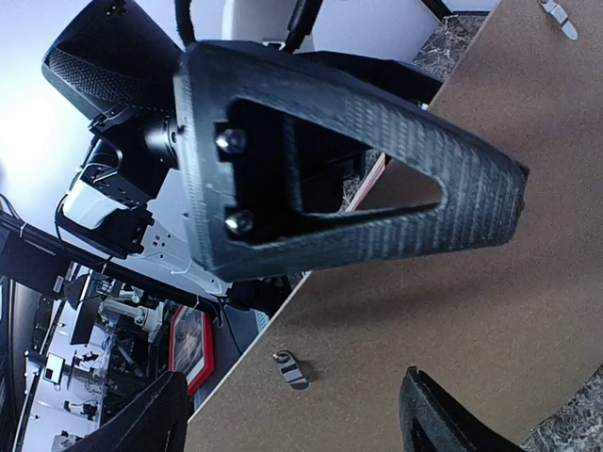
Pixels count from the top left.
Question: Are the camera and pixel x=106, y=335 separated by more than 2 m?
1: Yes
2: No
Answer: 1

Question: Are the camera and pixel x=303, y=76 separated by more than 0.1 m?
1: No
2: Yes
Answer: 1

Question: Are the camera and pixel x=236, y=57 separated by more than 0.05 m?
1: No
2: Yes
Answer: 2

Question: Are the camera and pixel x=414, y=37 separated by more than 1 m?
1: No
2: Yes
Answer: 1

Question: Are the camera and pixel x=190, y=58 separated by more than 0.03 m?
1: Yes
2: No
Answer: 1

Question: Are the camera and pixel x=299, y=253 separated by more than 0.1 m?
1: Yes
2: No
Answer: 2

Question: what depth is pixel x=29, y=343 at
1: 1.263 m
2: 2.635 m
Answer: 2

